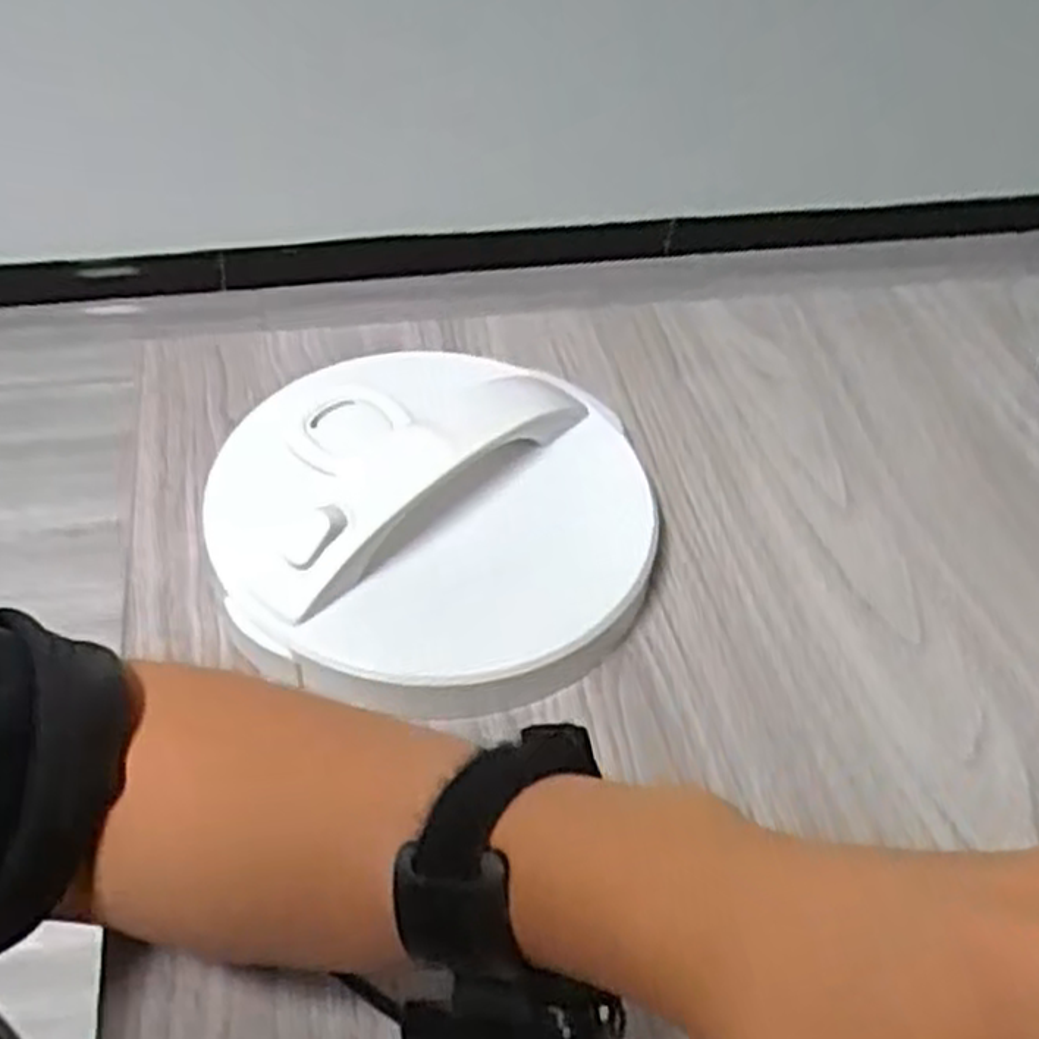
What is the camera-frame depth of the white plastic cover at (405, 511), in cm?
48.1
